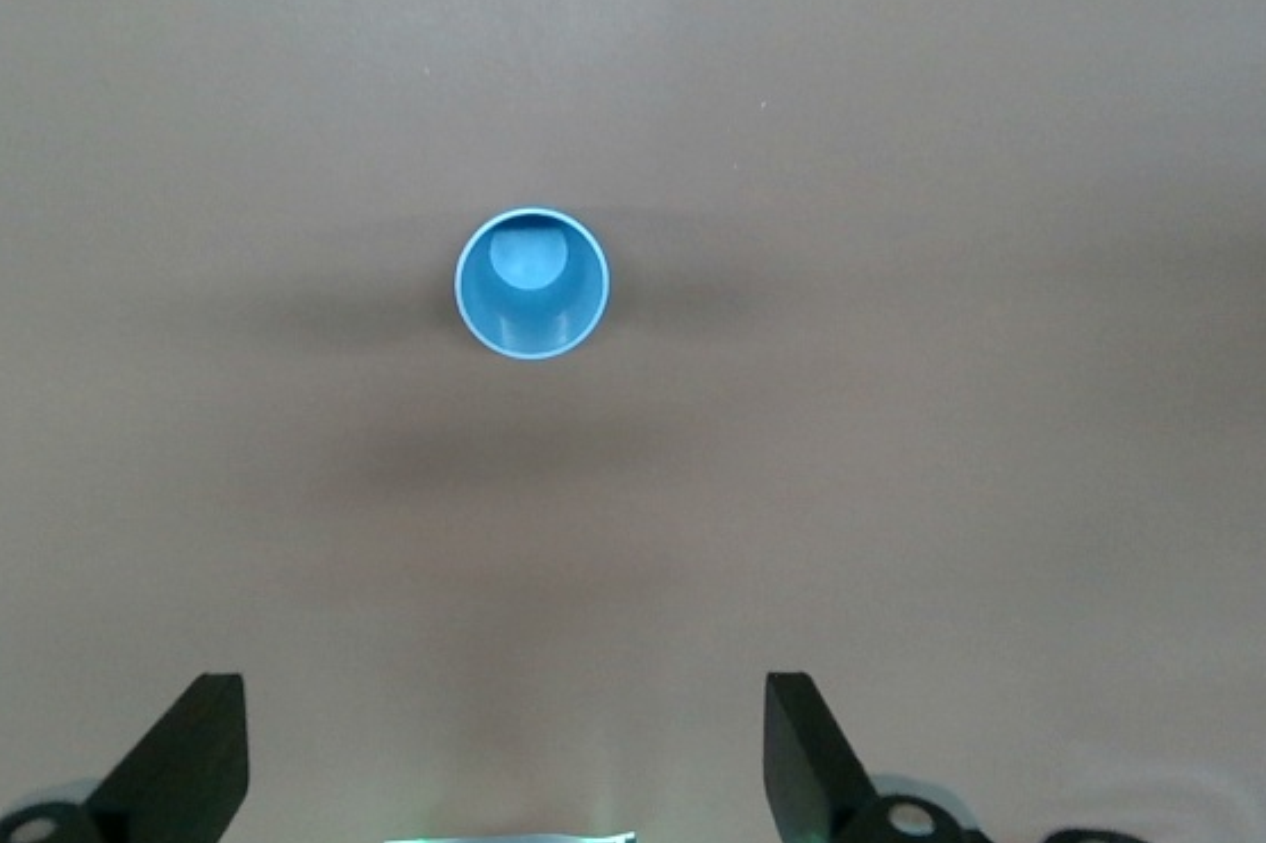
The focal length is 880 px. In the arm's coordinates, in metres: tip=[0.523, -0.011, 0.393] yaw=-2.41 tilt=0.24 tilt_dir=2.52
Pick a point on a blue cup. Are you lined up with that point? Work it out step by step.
Blue cup: at (535, 282)
Where the gripper would land: (510, 254)
Error right in the image ≈ 0.014 m
Error up in the image ≈ -0.017 m
Image right, in the arm's axes = (cos(yaw), sin(yaw)) = (cos(-2.41), sin(-2.41)) = (-0.744, -0.668)
Image up, in the arm's axes = (-sin(yaw), cos(yaw)) = (0.668, -0.744)
Move = error right × image right + error up × image up = 0.014 × (-0.744, -0.668) + (-0.017) × (0.668, -0.744) = (-0.022, 0.003) m
Target = tip + move = (0.523, -0.011) + (-0.022, 0.003) = (0.501, -0.008) m
Length of the move = √((-0.022)² + 0.003²) = 0.022 m
Lined up (within 0.02 m)? 0.022 ≥ 0.02, so no
